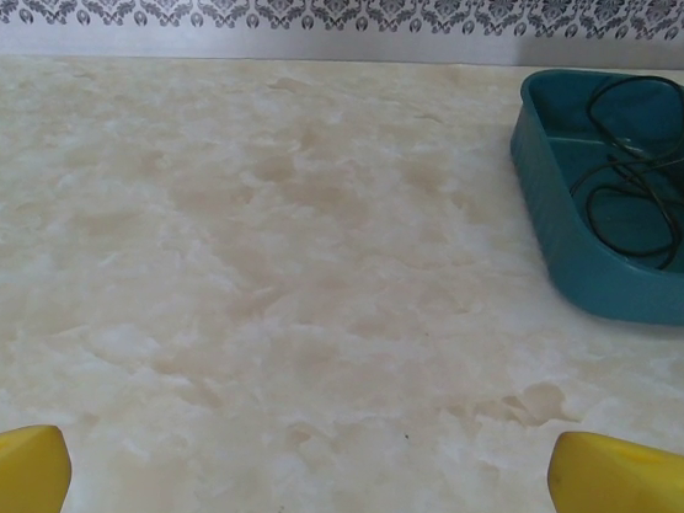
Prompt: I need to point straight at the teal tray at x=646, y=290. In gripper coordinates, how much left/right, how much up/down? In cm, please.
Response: The alignment correction needed for the teal tray at x=646, y=290 in the tool frame is 20.7 centimeters to the right and 6.4 centimeters down.

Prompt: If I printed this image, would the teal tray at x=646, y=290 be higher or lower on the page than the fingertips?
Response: The teal tray at x=646, y=290 is higher in the image.

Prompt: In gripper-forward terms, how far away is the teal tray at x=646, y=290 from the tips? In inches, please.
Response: Moving straight along its axis, the tool tip reaches the level of the teal tray at x=646, y=290 after 7.6 inches.

